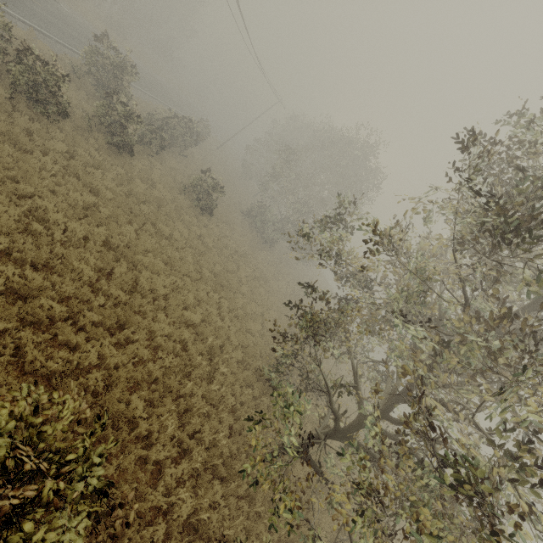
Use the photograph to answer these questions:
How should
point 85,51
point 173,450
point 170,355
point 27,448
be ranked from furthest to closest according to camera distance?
point 85,51
point 170,355
point 173,450
point 27,448

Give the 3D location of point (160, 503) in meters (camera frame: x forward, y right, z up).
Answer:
(6.07, -2.47, -5.18)

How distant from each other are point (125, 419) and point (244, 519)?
13.7ft

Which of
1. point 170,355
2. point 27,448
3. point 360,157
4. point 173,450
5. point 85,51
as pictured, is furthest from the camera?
point 360,157

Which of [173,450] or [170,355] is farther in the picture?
[170,355]

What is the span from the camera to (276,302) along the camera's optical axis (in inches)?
800

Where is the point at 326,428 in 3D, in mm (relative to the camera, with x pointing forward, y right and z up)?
(9625, 1940, -5549)

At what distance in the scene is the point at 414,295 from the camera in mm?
5801

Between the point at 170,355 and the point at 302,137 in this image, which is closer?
the point at 170,355

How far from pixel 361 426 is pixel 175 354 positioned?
6.66m

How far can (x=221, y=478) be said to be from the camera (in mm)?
8234

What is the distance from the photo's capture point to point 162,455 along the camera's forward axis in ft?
22.3

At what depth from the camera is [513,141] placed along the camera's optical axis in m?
6.41

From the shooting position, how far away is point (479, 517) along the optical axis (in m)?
3.40

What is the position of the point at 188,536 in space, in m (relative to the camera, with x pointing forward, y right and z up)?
(6.58, -2.00, -6.42)

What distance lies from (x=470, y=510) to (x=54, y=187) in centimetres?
1351

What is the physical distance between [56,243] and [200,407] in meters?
6.76

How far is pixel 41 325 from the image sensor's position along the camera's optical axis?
6840 mm

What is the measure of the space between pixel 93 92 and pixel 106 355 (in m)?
19.0

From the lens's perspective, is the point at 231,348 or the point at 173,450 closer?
the point at 173,450

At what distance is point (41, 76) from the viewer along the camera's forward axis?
10.6 meters
